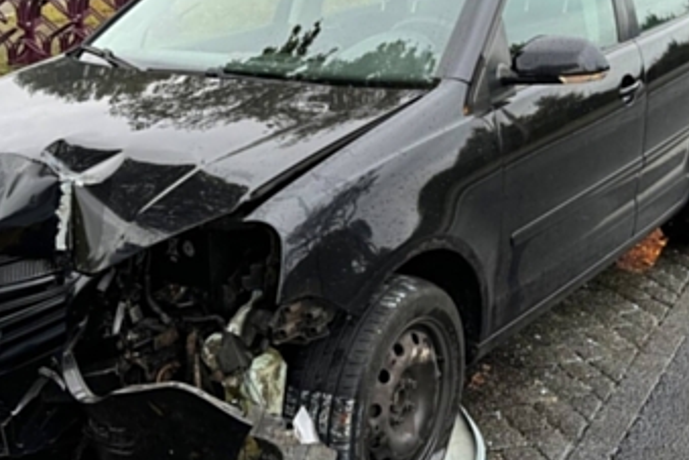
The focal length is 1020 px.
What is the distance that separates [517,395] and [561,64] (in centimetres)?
129

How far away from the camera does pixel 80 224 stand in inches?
100

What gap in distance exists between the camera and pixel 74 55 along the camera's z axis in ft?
13.0

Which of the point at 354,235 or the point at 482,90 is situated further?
the point at 482,90

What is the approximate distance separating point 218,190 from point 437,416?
1.07 m

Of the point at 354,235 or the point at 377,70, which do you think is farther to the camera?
the point at 377,70

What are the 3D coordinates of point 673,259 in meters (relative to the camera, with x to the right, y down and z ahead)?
(1.70, 0.15, 5.29)

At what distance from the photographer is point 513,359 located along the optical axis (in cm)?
413

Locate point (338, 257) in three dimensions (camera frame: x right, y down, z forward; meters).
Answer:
(-0.02, 0.07, 2.67)

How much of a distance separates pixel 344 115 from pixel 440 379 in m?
0.86

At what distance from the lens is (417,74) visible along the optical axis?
3261 mm

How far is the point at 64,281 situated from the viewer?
2.53 m

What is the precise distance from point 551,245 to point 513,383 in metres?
0.60

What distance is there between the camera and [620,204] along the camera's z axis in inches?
164

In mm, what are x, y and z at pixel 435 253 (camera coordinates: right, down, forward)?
(274, 68, 3060)

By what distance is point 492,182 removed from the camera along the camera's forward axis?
323 cm

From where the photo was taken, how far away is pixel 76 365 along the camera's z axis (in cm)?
260

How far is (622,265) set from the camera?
17.0ft

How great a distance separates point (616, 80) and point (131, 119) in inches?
76.7

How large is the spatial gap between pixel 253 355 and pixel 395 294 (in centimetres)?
46

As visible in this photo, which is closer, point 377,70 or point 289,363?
point 289,363
